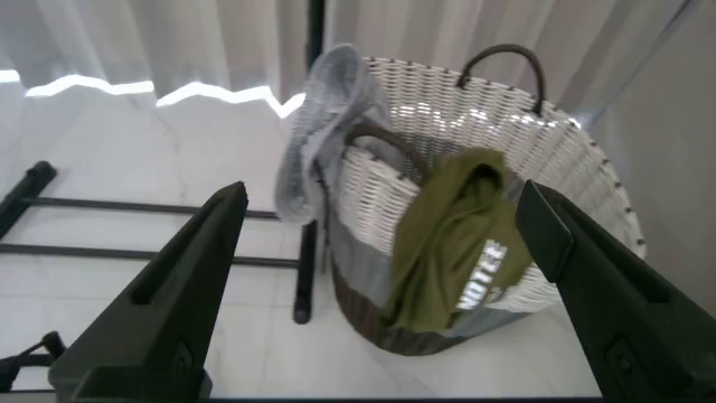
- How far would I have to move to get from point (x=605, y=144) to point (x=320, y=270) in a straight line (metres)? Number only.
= 0.985
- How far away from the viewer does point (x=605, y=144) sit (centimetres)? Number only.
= 113.7
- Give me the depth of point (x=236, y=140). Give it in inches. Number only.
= 45.1
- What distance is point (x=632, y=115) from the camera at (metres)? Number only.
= 1.061
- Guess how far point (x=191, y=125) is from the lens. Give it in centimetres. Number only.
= 117.1
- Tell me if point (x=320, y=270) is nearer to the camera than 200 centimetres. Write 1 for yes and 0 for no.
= 1
